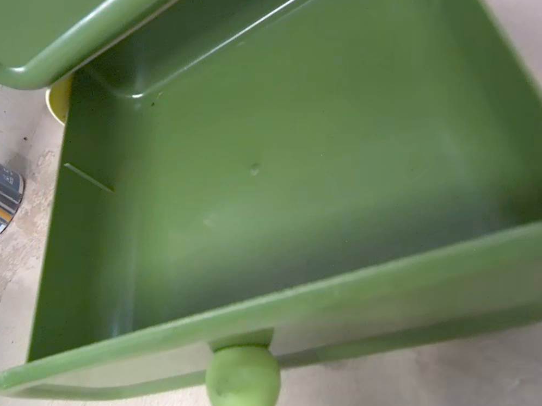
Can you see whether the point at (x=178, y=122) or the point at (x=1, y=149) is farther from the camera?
The point at (x=1, y=149).
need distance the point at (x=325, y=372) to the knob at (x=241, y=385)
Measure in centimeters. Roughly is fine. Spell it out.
Five centimetres.
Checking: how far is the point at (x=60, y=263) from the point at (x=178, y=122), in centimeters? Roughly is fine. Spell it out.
Ten centimetres.
